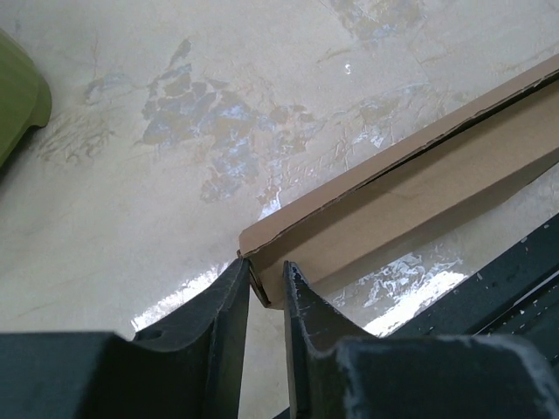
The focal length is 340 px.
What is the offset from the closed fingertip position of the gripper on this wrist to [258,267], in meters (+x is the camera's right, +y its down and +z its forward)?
(-0.004, 0.001, 0.009)

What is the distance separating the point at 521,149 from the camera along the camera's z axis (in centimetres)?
15.7

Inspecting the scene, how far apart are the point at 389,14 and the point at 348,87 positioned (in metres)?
0.09

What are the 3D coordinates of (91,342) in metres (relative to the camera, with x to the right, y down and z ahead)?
(-0.021, 0.014, 0.036)

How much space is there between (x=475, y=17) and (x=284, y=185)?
0.25 m

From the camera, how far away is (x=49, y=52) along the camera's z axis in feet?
1.15

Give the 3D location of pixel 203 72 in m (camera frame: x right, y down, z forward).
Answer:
(-0.080, -0.137, 0.332)

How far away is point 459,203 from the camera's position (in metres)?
0.16

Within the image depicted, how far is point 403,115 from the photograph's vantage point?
1.010 ft

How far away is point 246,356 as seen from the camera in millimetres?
276

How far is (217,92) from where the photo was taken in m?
0.33

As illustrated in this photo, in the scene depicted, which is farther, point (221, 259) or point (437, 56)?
point (437, 56)

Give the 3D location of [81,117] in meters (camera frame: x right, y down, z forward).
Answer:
(-0.201, -0.094, 0.332)

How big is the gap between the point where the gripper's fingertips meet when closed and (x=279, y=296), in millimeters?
16

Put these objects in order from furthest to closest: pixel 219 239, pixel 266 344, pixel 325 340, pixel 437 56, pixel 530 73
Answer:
pixel 437 56 → pixel 219 239 → pixel 266 344 → pixel 530 73 → pixel 325 340

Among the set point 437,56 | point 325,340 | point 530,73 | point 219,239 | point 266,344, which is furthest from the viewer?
point 437,56

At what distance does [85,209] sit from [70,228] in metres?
0.02

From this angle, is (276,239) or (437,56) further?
(437,56)

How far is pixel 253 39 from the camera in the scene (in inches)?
13.22

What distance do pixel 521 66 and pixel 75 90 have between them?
0.43 m

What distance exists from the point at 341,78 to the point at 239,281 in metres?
0.26

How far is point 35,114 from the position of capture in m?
0.31

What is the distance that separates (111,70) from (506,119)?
34.9 cm

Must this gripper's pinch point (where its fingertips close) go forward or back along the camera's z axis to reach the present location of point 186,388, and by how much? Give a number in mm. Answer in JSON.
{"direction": "back", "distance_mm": 89}

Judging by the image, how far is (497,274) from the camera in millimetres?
275

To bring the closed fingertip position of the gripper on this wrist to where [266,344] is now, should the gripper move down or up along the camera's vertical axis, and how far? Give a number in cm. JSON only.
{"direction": "down", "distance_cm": 8.3}
